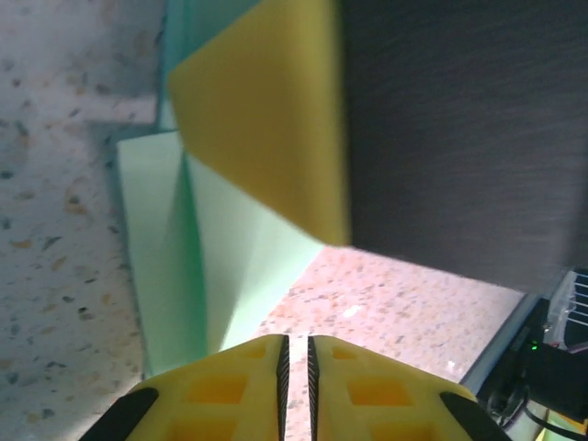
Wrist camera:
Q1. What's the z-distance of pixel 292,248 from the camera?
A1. 12.1 cm

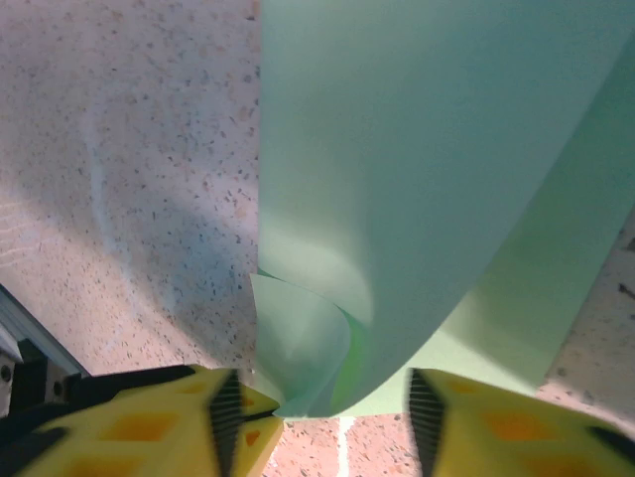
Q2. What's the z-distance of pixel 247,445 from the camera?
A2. 13.3 cm

